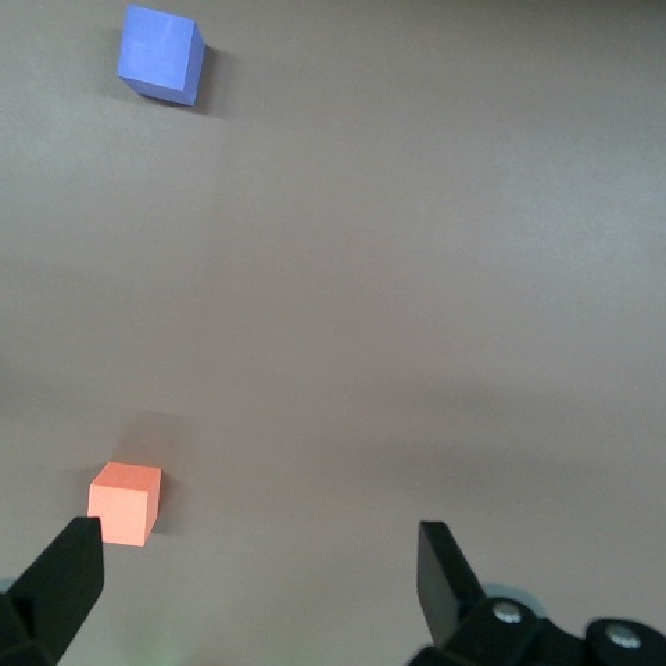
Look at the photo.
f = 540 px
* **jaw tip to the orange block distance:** 436 mm
